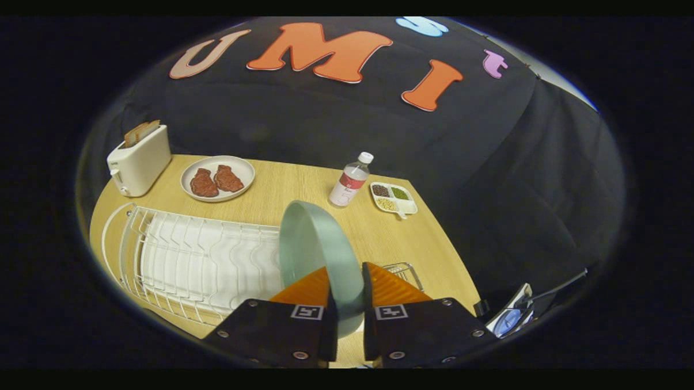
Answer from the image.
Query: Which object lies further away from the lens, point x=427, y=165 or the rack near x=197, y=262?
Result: point x=427, y=165
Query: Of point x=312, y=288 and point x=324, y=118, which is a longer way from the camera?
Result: point x=324, y=118
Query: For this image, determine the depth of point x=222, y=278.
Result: 23.7 centimeters
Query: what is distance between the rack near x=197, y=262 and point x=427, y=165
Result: 81.3 centimeters
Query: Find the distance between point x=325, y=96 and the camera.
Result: 45.0 centimeters
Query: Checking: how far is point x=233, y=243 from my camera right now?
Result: 30.2 centimeters
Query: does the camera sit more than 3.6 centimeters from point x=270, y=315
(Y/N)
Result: Y
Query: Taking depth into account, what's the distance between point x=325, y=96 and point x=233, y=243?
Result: 46.9 centimeters
